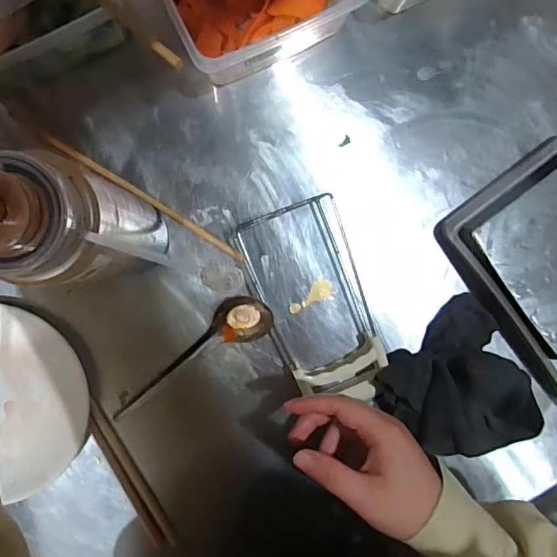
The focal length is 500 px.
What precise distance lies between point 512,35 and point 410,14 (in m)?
0.098

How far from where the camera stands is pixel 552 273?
42.1cm

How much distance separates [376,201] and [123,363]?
27.9 centimetres

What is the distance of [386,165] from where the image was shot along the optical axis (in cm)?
45.5

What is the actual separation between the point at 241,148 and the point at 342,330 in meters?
0.189

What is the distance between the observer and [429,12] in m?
0.455

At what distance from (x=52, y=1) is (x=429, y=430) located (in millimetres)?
481

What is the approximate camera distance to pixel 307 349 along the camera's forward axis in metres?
0.455

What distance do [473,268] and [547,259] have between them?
0.196 ft

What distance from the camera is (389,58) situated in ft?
1.501

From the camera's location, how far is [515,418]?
17.04 inches

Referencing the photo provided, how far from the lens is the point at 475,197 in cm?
45.5

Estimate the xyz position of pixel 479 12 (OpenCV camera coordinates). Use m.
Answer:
(0.184, -0.245, 0.455)

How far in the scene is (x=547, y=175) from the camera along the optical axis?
0.418m

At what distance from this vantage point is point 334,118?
1.475 ft

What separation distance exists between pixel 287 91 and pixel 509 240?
0.764ft

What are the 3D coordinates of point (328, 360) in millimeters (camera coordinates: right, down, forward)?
(46, 76, 455)

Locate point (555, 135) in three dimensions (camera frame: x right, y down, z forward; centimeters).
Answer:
(25.7, -13.2, 45.9)
